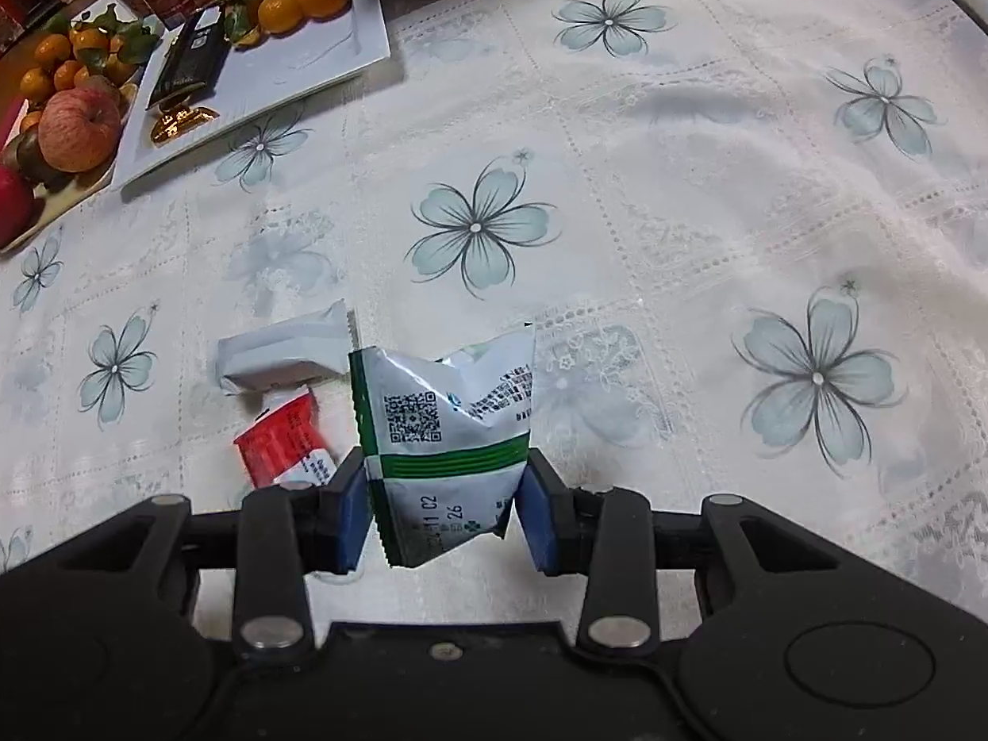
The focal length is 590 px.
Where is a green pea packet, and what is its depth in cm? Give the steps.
Position in the image: (442, 426)
Opposite edges: (365, 460), (529, 439)
Apparent size = sqrt((529 - 365)^2 + (460 - 439)^2) = 165 px
Real size ≈ 3.5 cm
Depth = focal length * real size / apparent size = 590 * 3.5 / 165 = 12.5 cm
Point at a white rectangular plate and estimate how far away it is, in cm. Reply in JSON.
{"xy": [278, 71], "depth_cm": 42.9}
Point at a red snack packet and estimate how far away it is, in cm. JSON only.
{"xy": [283, 447], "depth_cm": 26.7}
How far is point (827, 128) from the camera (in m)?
0.263
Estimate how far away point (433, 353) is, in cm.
28.0
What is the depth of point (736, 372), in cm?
23.1
